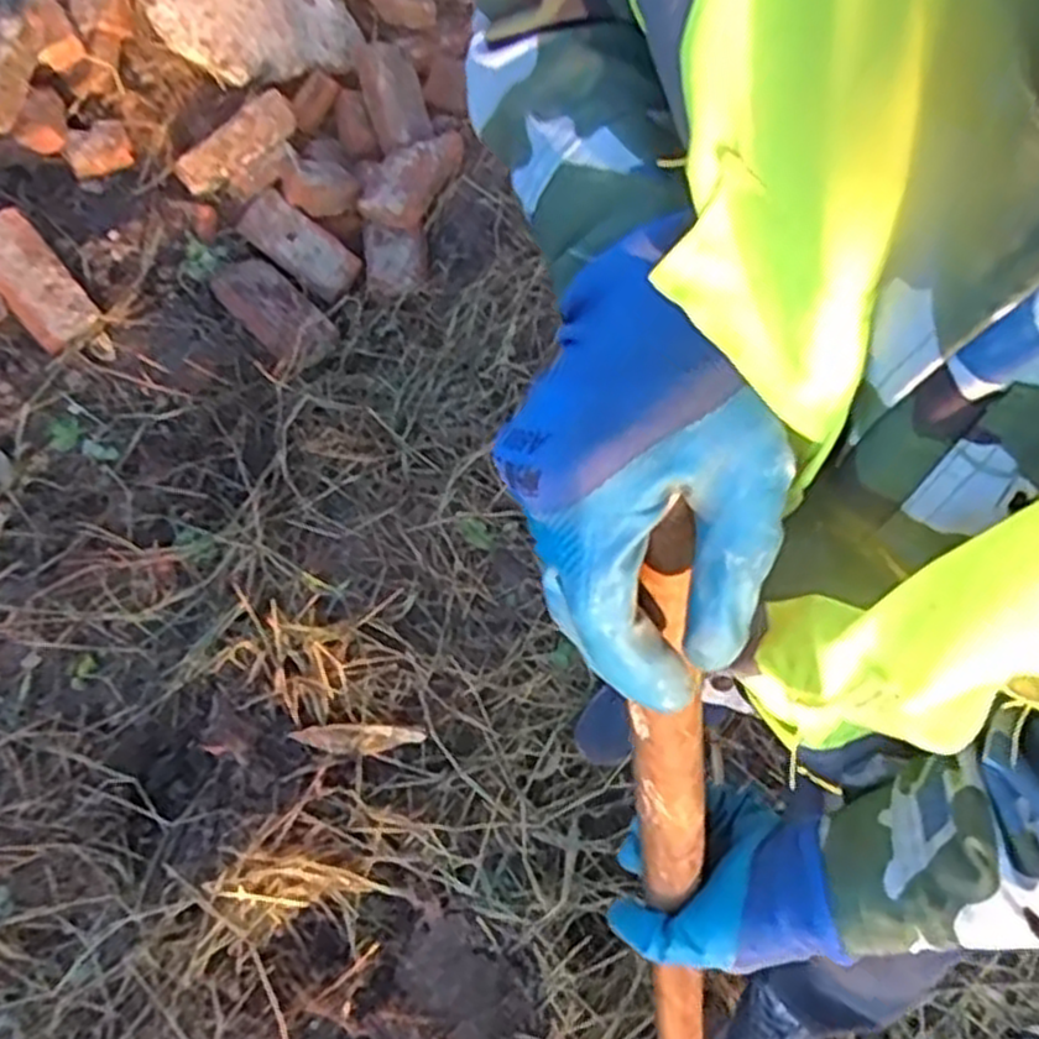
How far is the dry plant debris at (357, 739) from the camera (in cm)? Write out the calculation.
Edges: (289, 737), (427, 737)
Physical size ≈ 19.4 cm
Size in pixels = 427 − 289 = 138 px
Focal length ≈ 900 px
Distance from the camera = focal length × physical size ÷ size in pixels = 900 × 19.4 ÷ 138 = 126.5 cm
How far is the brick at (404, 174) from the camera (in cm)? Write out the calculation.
Edges: (452, 129), (385, 226)
Physical size ≈ 23.2 cm
Size in pixels = √((452 − 385)² + (226 − 129)²) = 118 px
Distance from the camera = focal length × physical size ÷ size in pixels = 900 × 23.2 ÷ 118 = 176.9 cm
